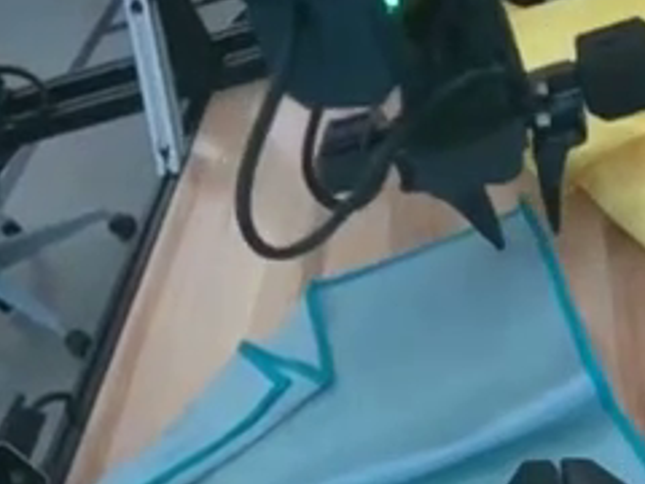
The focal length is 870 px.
Question: The spot at [208, 138] or the spot at [68, 369]: which one is farther away from the camera? Answer in a sentence.
Answer: Measured from the camera, the farther of the spot at [208, 138] and the spot at [68, 369] is the spot at [208, 138].

Question: Tell me if the spot at [141, 334] is nearer to the camera than 0.8 m.
Answer: yes

Question: how far apart the spot at [560, 334] and the spot at [141, 334]
Measure in metres. Answer in a sentence.
Answer: The distance separating the spot at [560, 334] and the spot at [141, 334] is roughly 0.280 m.

